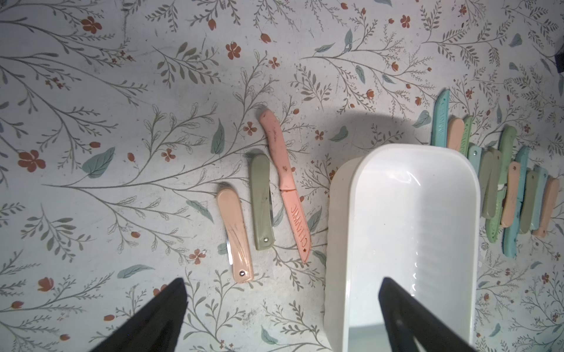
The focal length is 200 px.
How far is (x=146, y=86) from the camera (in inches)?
7.70

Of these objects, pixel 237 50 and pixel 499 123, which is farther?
pixel 499 123

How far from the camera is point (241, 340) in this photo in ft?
0.73

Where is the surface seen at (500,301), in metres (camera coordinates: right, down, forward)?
(0.365, 0.197, 0.327)

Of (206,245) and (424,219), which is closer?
(206,245)

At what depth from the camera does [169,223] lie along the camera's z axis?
204 millimetres

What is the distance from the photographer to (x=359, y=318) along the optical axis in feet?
0.84

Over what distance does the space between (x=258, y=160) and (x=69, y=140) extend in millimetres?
174

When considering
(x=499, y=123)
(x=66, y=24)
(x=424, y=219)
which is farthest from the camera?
(x=499, y=123)

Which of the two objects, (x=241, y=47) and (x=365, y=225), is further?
(x=365, y=225)

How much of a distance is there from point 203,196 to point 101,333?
0.505ft

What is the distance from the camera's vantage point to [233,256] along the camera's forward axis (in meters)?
0.21

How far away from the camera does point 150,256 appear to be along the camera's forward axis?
20.0 centimetres

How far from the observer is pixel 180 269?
207 mm

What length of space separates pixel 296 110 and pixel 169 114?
137 mm

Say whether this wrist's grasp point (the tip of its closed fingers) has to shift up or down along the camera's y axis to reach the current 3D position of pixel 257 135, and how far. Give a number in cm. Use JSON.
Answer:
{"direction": "up", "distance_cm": 9.3}

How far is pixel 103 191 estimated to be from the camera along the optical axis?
7.44 inches

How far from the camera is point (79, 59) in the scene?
0.18m

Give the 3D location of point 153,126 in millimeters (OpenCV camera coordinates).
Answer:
(-128, -46, 198)

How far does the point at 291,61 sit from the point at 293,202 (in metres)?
0.15

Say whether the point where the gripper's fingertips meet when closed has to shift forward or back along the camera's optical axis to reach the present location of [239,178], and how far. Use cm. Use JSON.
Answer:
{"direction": "forward", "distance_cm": 12.5}

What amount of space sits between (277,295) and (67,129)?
10.37 inches

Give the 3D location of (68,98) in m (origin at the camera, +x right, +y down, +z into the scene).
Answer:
(-0.196, -0.066, 0.180)

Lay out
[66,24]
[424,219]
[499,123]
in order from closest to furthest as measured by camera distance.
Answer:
[66,24] < [424,219] < [499,123]

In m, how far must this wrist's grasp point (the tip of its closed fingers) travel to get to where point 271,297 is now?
0.16

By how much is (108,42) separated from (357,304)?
1.265ft

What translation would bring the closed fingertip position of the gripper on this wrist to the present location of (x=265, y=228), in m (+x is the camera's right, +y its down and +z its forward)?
(-0.019, 0.006, 0.125)
